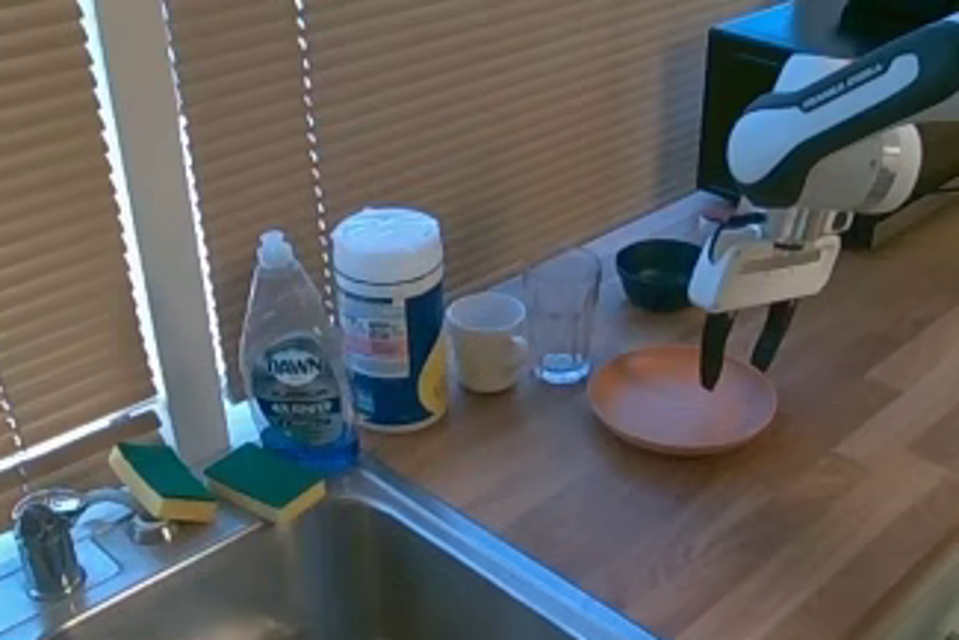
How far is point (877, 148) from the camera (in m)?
1.025
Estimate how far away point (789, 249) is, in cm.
116.7
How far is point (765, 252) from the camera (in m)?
1.163
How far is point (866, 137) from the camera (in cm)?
93.6
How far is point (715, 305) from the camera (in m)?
1.146
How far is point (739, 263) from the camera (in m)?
1.142
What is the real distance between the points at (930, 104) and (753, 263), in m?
0.303
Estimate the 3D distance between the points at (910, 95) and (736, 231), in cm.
27.6
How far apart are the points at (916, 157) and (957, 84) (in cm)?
18.2
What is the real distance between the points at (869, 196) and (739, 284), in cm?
16.2
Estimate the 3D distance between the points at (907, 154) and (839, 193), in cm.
7.1
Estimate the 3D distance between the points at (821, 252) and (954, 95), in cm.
37.4
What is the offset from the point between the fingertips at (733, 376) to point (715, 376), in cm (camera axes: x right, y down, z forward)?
-2.7, -0.1, -4.4
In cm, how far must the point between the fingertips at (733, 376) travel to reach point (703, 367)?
5.3
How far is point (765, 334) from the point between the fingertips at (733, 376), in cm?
5.8
